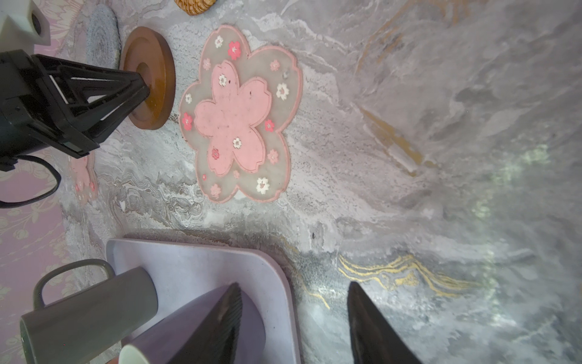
Question: Identify whether the fuzzy grey-blue woven coaster at pixel (102,34) is left or right of the gripper in the image.
Answer: Left

Question: In the image seen by the wrist camera, must the arm shift upward or downward to aim at the fuzzy grey-blue woven coaster at pixel (102,34)?
Answer: Up

Question: What's the remaining forward stroke to the fuzzy grey-blue woven coaster at pixel (102,34) in centimeters?
Answer: 29.2cm

